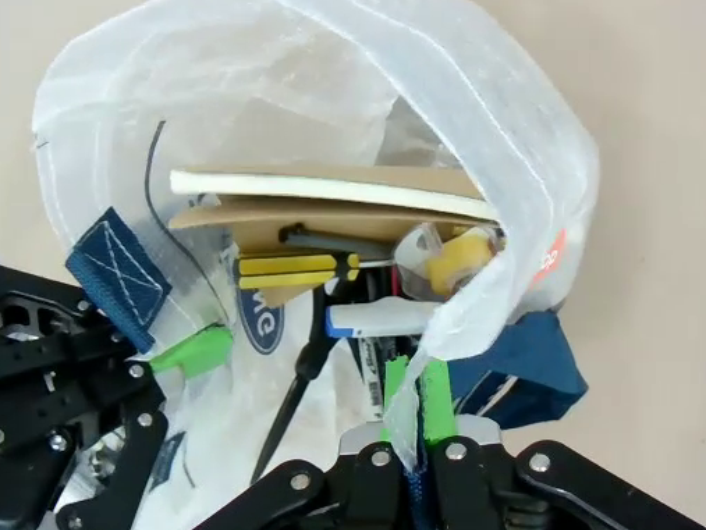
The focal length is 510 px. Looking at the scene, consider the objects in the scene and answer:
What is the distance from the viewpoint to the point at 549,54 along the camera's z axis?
0.306 meters

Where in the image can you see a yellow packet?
(458, 262)

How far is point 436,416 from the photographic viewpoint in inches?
4.39

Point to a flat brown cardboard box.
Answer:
(337, 207)

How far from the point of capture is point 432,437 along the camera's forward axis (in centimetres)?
10.6

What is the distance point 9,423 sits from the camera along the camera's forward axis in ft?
0.453

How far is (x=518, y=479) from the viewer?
0.089m

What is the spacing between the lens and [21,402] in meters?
0.146

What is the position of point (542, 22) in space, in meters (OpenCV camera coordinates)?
(0.128, -0.164, 0.302)

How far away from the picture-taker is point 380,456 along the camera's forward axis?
99mm

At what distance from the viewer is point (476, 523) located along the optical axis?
0.075m
